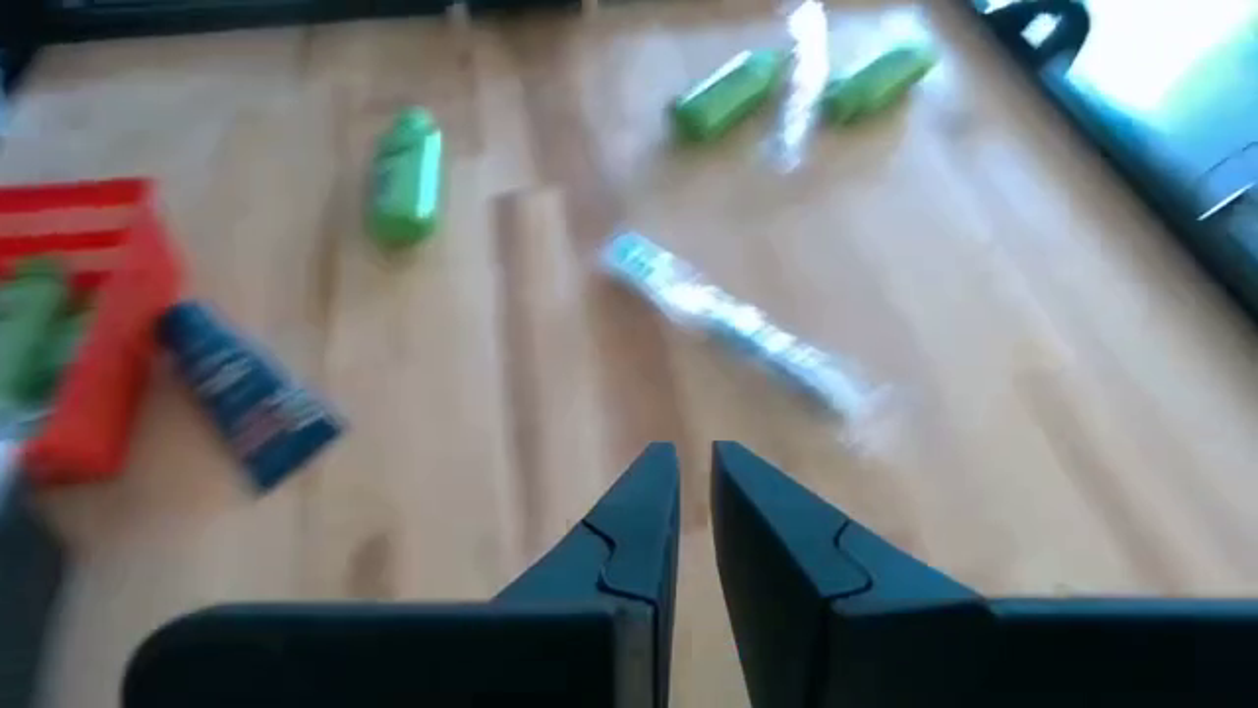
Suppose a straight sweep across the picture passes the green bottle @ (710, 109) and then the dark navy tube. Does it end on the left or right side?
left
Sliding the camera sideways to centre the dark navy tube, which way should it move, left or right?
left
